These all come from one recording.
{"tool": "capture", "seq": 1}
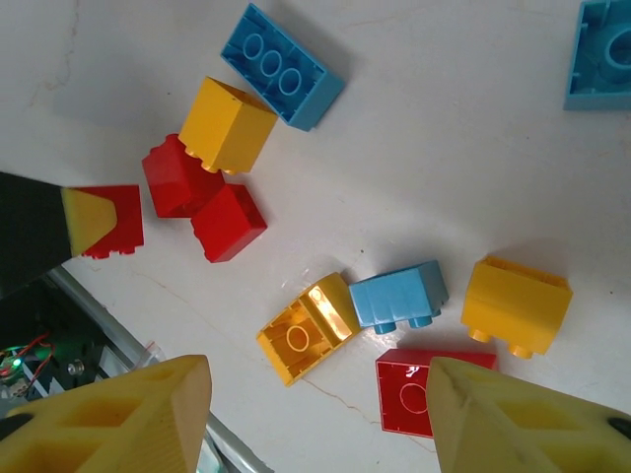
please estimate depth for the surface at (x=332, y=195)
The distance from the camera to the surface at (x=332, y=195) comes out to 8.1 inches.

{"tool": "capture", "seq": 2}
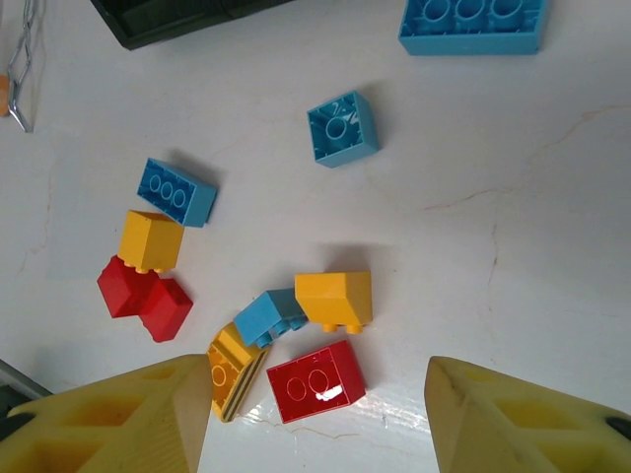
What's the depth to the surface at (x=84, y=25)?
Along the camera's viewing axis, the surface at (x=84, y=25) is 16.4 inches out.

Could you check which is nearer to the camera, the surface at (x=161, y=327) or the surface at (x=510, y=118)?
Out of the surface at (x=161, y=327) and the surface at (x=510, y=118), closest to the camera is the surface at (x=510, y=118).

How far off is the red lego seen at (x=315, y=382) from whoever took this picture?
The range from the camera to the red lego seen at (x=315, y=382) is 8.3 inches.

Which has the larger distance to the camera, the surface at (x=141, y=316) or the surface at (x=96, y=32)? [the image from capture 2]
Checking the surface at (x=141, y=316) against the surface at (x=96, y=32), the farther from the camera turns out to be the surface at (x=96, y=32).

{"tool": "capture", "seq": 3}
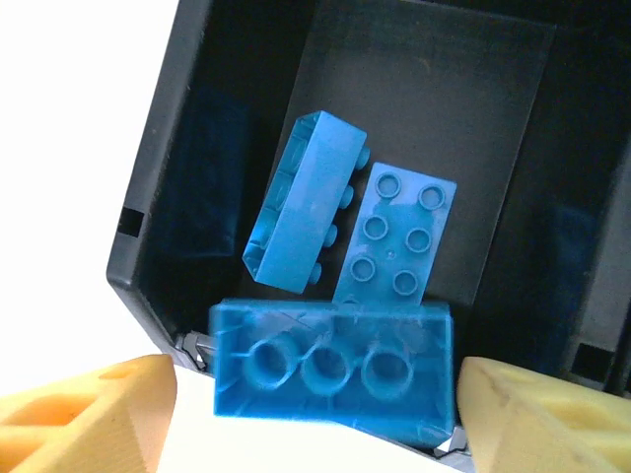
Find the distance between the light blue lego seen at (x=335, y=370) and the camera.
From the look of it, the light blue lego seen at (x=335, y=370) is 3.5 inches from the camera.

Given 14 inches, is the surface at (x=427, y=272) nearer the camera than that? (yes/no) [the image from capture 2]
Yes.

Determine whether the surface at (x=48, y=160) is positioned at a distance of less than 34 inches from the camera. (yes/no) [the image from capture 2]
Yes.

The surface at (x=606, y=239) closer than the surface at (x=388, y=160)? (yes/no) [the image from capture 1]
Yes.

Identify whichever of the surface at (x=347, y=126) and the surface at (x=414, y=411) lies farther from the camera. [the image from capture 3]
Between the surface at (x=347, y=126) and the surface at (x=414, y=411), the greater distance from the camera belongs to the surface at (x=347, y=126).

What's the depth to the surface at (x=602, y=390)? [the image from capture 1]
Relative to the camera, the surface at (x=602, y=390) sits at a depth of 5.8 inches.

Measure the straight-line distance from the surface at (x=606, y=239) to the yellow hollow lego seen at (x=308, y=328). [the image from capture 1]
A straight line from the surface at (x=606, y=239) to the yellow hollow lego seen at (x=308, y=328) would be 5.2 inches long.

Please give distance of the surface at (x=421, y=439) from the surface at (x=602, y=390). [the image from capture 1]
distance from the surface at (x=421, y=439) to the surface at (x=602, y=390) is roughly 3.1 inches

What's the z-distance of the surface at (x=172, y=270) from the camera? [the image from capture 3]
Relative to the camera, the surface at (x=172, y=270) sits at a depth of 4.6 inches.

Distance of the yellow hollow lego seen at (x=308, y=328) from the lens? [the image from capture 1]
The scene depth at the yellow hollow lego seen at (x=308, y=328) is 7.6 inches.

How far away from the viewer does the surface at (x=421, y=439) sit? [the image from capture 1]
Looking through the camera, the surface at (x=421, y=439) is about 7.3 inches away.

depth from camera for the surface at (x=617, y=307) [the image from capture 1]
In camera coordinates, the surface at (x=617, y=307) has a depth of 5.7 inches.

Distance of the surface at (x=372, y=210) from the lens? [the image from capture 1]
The surface at (x=372, y=210) appears at a camera distance of 7.6 inches.

